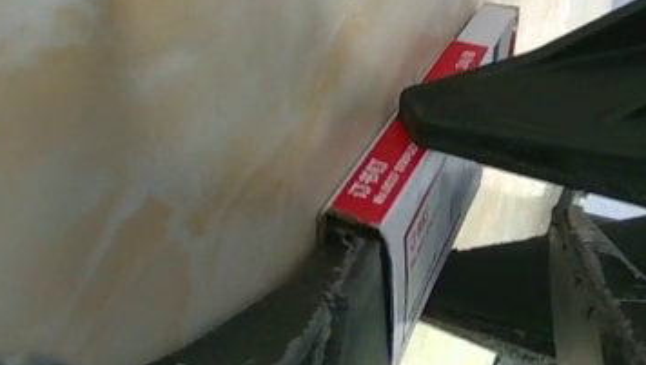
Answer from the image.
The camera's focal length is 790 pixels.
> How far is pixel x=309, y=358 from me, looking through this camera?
Pixel x=309, y=358 sits about 82 mm away.
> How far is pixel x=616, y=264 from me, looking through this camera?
Pixel x=616, y=264 sits about 106 mm away.
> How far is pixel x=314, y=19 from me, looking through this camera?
Pixel x=314, y=19 sits about 108 mm away.
